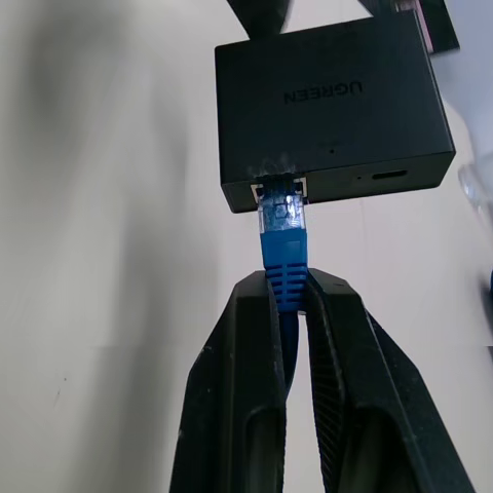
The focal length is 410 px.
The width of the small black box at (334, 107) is 2.1 inches.
